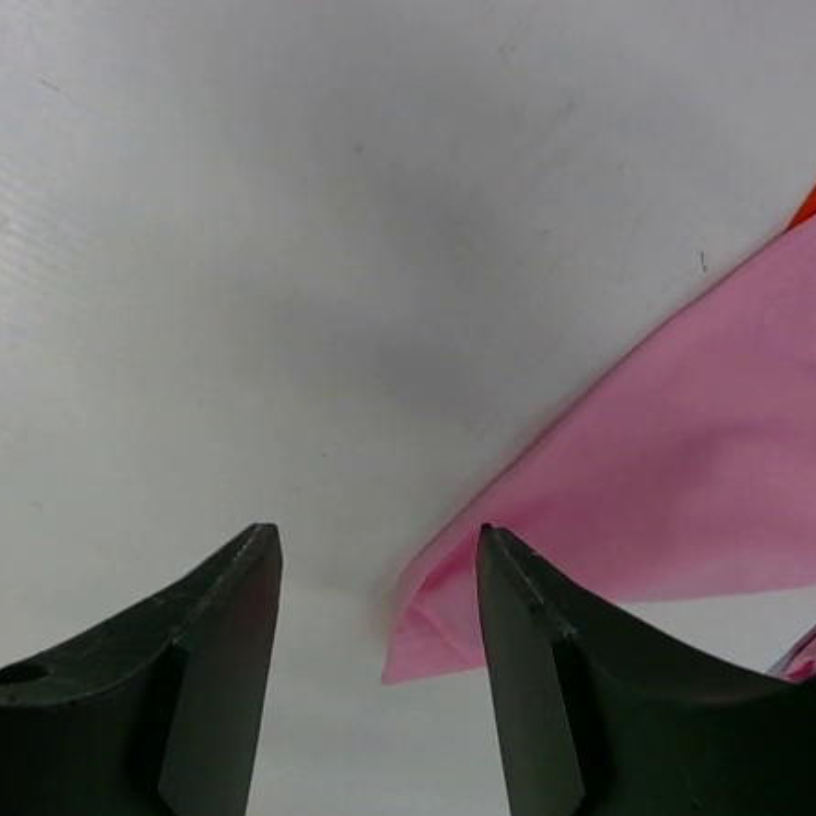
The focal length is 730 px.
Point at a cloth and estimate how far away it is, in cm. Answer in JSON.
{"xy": [776, 442], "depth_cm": 22.3}
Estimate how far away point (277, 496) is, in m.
0.220
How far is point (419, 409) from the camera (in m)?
0.216
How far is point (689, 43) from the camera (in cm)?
17.9
